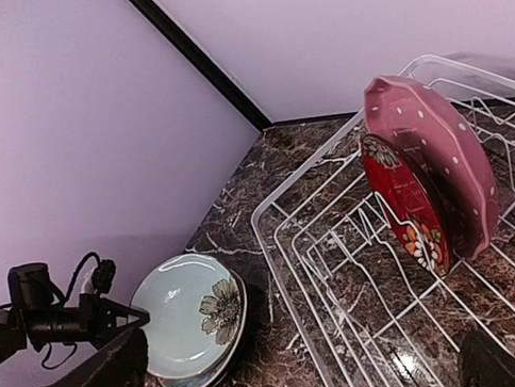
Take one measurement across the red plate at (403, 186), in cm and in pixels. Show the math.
Physical size ≈ 14.6 cm
Edge pixels: (376, 135), (446, 273)
Size in the image = √((446 - 376)² + (273 - 135)²) = 155 px
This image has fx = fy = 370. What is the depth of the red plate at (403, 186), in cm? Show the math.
Distance = focal length · physical size / size in the image = 370 · 14.6 / 155 = 34.9 cm
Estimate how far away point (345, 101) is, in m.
0.700
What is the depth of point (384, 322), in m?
0.367
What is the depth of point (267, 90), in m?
0.812
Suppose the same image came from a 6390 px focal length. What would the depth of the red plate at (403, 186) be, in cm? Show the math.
Distance = focal length · physical size / size in the image = 6390 · 14.6 / 155 = 601.9 cm
